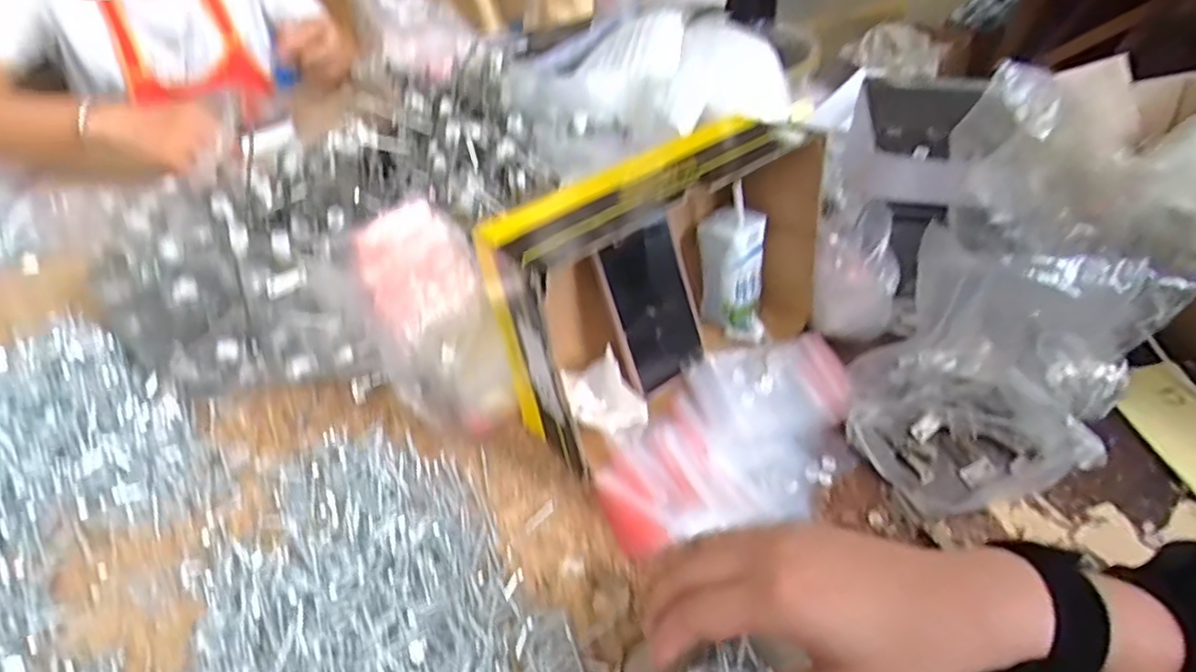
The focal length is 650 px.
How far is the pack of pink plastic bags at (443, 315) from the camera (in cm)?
52.8
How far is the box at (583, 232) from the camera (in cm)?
51.3
